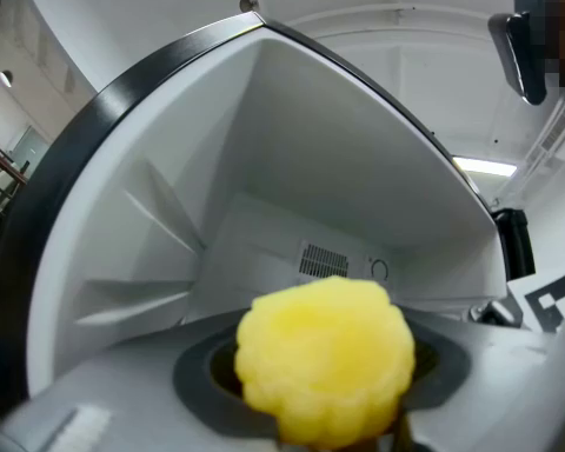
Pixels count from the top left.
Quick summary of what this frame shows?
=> A wrist or gripper camera view of a yellow, bumpy-edged object held in front of an open white compartment with a vent grille inside, under a white ceiling with a light.
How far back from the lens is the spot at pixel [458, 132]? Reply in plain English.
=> From where the picture was taken, the spot at pixel [458, 132] is about 150 cm away.
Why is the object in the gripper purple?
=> It isn't purple, it's yellow.
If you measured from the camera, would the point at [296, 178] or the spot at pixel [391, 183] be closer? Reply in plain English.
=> In the comparison between the point at [296, 178] and the spot at pixel [391, 183], the closer to the camera is the spot at pixel [391, 183].
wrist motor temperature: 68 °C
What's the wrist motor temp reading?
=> 68 °C
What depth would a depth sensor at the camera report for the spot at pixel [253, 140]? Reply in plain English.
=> The distance from the camera to the spot at pixel [253, 140] is 17 cm.
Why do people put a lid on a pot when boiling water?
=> The lid traps heat so the water boils faster.
